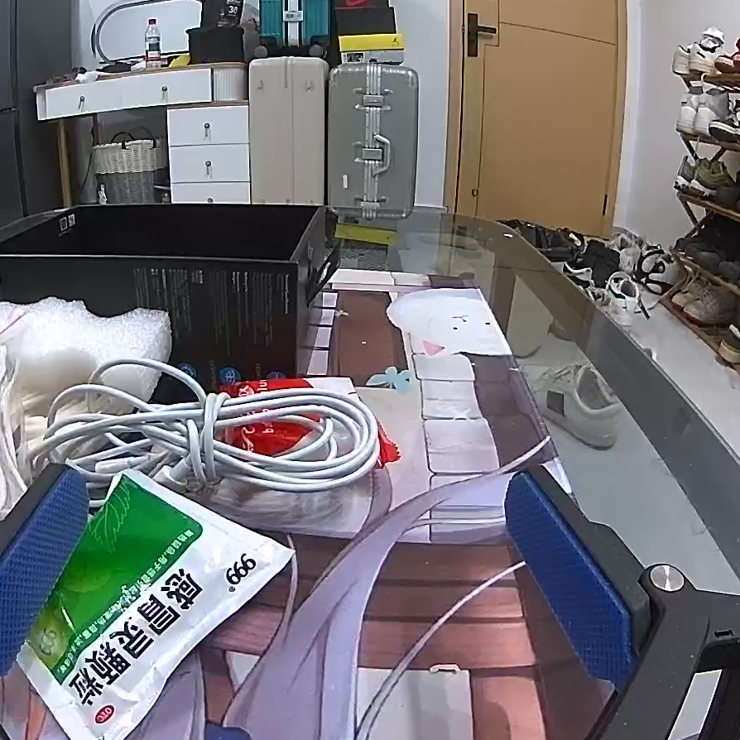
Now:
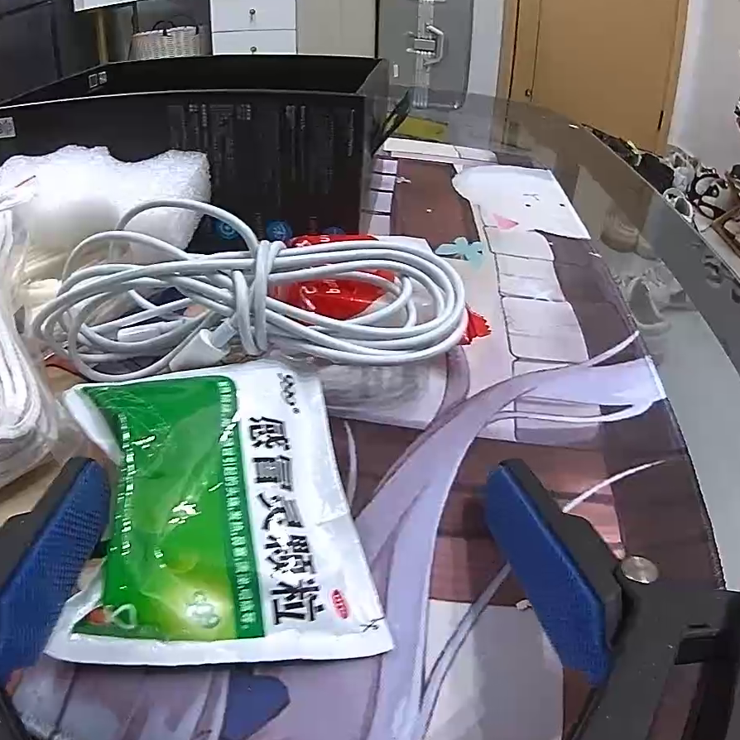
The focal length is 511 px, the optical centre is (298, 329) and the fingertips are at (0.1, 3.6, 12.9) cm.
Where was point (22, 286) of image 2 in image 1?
[13, 417]
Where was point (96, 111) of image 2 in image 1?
[72, 267]
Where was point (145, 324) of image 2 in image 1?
[117, 459]
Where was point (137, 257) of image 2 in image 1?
[111, 405]
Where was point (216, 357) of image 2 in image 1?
[175, 487]
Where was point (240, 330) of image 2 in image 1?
[193, 466]
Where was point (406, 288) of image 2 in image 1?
[328, 427]
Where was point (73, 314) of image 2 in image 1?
[59, 452]
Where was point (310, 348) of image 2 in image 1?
[250, 480]
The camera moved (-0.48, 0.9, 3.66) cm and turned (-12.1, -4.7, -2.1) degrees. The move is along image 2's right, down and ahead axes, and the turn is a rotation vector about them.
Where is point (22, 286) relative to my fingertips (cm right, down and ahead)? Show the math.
Same point in image 1: (13, 417)
Lens distortion: too large to triangulate
Estimated depth: about 15.8 cm
Right of the camera: about -9.6 cm
Down from the camera: about -1.5 cm
From the fingertips = (right, down, depth) - fingertips = (-9.6, -1.5, 15.8) - (0.1, 3.6, 12.9) = (-9.7, -5.1, 2.9) cm
Between the fingers? no
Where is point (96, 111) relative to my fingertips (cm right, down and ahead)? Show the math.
Same point in image 1: (72, 267)
Lens distortion: too large to triangulate
Estimated depth: about 17.5 cm
Right of the camera: about -7.9 cm
Down from the camera: about -8.6 cm
From the fingertips = (right, down, depth) - fingertips = (-7.9, -8.6, 17.5) - (0.1, 3.6, 12.9) = (-8.0, -12.2, 4.6) cm
Between the fingers? no
